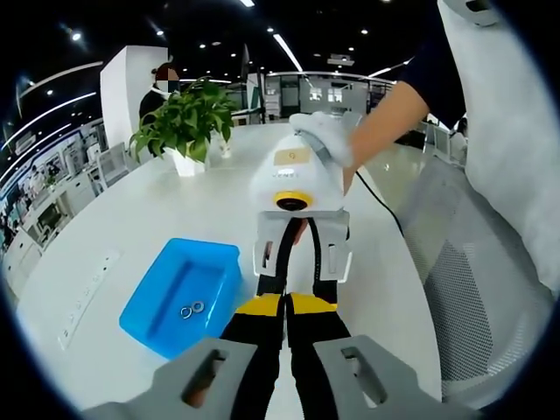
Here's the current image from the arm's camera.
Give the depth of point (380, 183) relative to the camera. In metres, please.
Roughly 2.388 metres.
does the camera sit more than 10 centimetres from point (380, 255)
Yes.
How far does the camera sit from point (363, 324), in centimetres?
That's 18.0 centimetres.
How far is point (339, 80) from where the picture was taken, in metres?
Somewhere near 4.480 metres.
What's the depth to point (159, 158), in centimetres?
Depth: 91.2 centimetres.
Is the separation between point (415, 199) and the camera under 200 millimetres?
No.
